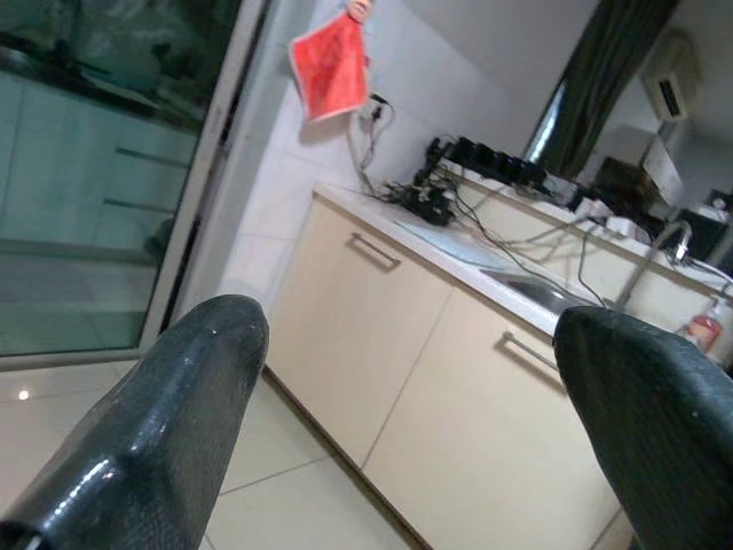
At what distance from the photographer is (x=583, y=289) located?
1.33 metres

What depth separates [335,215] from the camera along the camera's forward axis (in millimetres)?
1376

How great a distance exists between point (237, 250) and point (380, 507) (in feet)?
2.75

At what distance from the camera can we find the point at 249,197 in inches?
50.45

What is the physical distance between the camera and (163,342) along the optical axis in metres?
0.07

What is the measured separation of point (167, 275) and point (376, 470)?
2.733 ft

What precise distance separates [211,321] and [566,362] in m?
0.07

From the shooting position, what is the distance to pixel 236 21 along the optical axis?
1182 mm

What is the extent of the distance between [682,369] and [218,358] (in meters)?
0.07

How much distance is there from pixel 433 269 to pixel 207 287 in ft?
2.25

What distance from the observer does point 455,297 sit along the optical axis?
3.753 ft

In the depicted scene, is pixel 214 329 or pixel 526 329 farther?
pixel 526 329

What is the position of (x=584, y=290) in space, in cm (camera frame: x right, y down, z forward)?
(62.2, 3.6, 132.7)

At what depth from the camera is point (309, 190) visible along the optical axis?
1.38 metres

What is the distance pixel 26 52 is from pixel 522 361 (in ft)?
4.14

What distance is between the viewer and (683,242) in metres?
1.15

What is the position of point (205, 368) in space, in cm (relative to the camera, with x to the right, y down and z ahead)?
(-2.5, 1.4, 7.1)

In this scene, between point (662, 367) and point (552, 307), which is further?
point (552, 307)

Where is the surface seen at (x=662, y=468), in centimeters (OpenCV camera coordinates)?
(4.3, 2.8, 6.8)

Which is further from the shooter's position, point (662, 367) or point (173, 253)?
point (173, 253)

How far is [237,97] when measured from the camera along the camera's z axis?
50.02 inches
